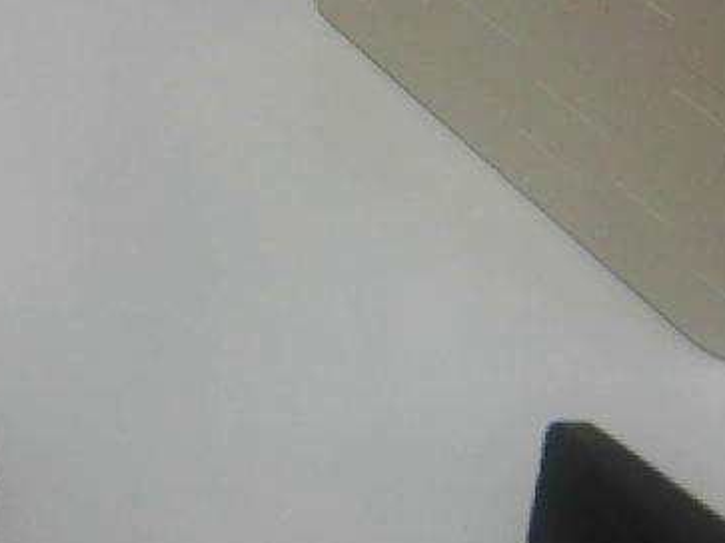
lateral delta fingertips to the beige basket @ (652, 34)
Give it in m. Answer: 0.140 m right, roughly.
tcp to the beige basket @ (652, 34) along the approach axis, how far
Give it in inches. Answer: Around 9.6 in to go.
